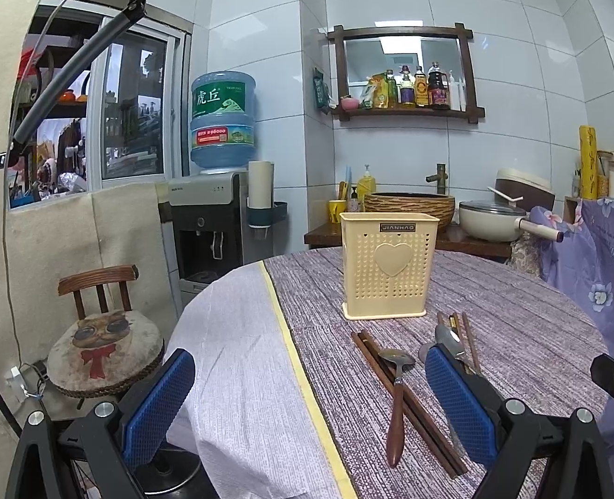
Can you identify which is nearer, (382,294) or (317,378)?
(317,378)

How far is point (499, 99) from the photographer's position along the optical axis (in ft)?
3.47

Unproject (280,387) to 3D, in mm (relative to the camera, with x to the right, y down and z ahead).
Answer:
(-29, 146, 279)

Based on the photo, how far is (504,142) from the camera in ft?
3.64

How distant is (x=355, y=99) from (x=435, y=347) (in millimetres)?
1406

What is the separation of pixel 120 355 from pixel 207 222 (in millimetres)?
604

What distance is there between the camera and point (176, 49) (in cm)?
96.1

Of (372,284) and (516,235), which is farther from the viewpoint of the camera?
(516,235)

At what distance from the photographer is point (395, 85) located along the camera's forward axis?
1184mm

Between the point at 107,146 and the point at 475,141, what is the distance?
160.6cm

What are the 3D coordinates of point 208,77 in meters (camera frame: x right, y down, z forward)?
(-0.368, -0.648, 0.887)

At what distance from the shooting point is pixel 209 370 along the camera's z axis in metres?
0.30

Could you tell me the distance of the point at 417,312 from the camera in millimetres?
422

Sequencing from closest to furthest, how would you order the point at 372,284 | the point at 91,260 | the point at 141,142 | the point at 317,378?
the point at 317,378
the point at 372,284
the point at 91,260
the point at 141,142

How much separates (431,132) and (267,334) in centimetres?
129.5

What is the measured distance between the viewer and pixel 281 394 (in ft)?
0.88

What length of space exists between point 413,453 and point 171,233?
1.12m

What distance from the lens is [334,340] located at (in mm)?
367

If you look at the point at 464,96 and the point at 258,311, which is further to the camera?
the point at 464,96

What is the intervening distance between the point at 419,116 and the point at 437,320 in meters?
1.20

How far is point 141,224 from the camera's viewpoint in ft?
3.06

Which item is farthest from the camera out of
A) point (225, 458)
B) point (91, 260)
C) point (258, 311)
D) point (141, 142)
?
point (141, 142)

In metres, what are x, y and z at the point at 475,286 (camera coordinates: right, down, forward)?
(0.350, 0.073, 0.519)
